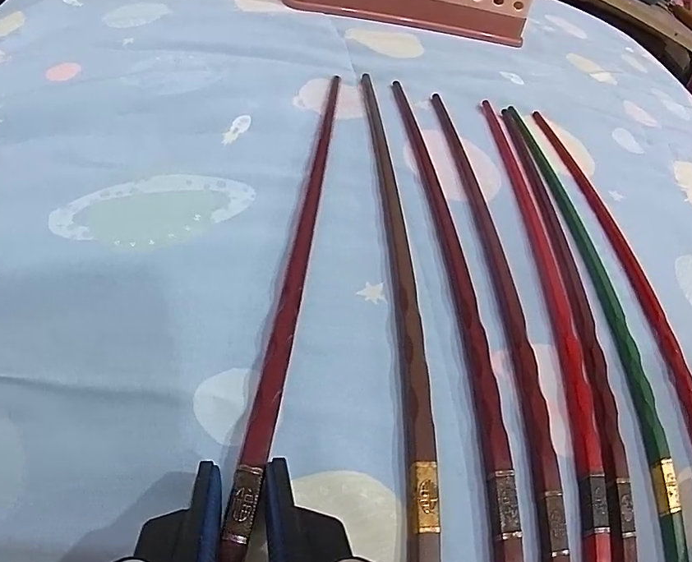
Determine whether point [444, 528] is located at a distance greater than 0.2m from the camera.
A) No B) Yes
A)
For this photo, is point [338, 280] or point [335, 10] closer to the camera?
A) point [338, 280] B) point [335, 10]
A)
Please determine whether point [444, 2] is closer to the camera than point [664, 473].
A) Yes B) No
B)
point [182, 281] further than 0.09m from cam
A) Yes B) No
A)
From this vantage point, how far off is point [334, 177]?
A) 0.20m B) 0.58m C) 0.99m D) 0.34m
A)
